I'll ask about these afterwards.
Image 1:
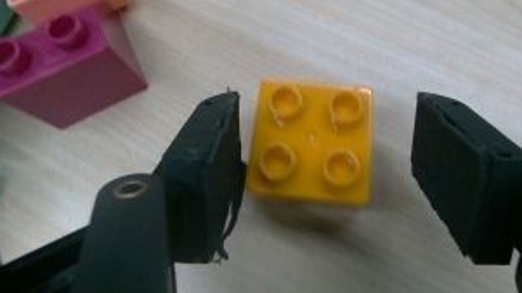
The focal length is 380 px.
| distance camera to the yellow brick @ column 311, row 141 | 10.6 cm |
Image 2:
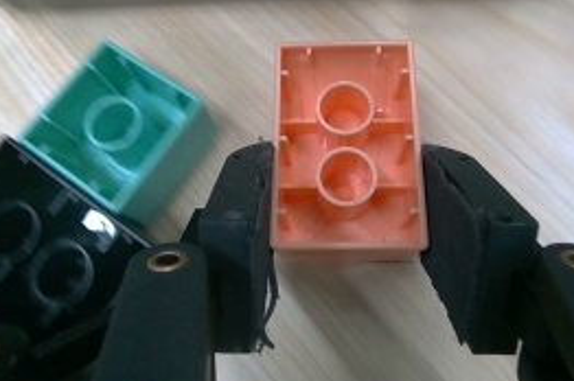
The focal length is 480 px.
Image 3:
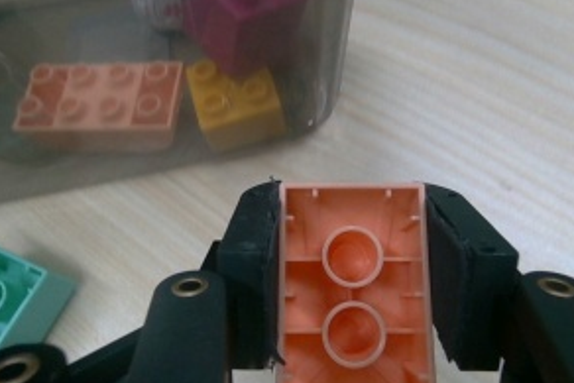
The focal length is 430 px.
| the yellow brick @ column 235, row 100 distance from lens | 16.4 cm |
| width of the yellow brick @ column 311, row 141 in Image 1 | 3.3 cm |
